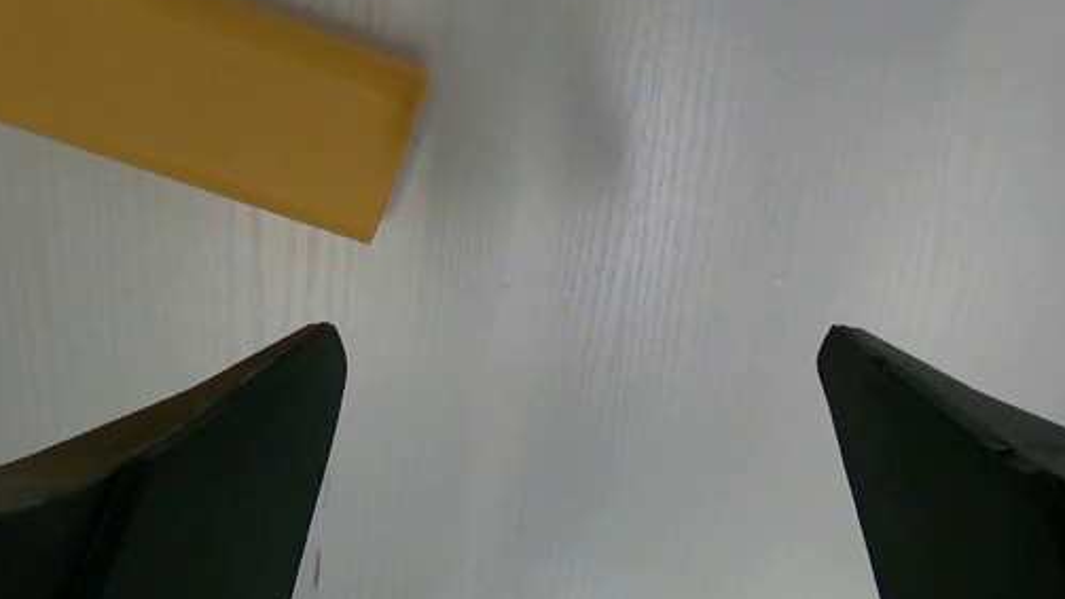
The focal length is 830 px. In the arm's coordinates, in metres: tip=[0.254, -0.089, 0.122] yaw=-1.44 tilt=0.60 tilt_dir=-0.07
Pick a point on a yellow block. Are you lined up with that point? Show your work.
Yellow block: pixel (70, 41)
Going straight down, the gripper lands at: (542, 206)
Offset right in the picture ~ -0.123 m
Offset up in the picture ~ 0.052 m
Picture right, in the arm's axes = (cos(yaw), sin(yaw)) = (cos(-1.44), sin(-1.44)) = (0.130, -0.991)
Picture up, in the arm's axes = (-sin(yaw), cos(yaw)) = (0.991, 0.130)
Move = offset right * picture right + offset up * picture up = -0.123 * (0.130, -0.991) + 0.052 * (0.991, 0.130) = (0.036, 0.129) m
Goal = tip + move = (0.254, -0.089) + (0.036, 0.129) = (0.290, 0.040) m
Distance to move = sqrt(0.036**2 + 0.129**2) = 0.134 m
Lined up (within 0.02 m)? 0.134 >= 0.02, so no
